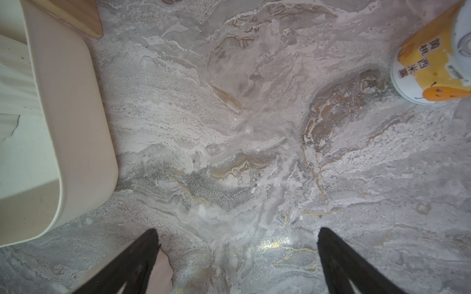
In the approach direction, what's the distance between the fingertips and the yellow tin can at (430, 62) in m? 0.093 m
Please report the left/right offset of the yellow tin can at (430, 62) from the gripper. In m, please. right by 0.165 m
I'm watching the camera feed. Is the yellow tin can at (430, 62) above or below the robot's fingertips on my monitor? above
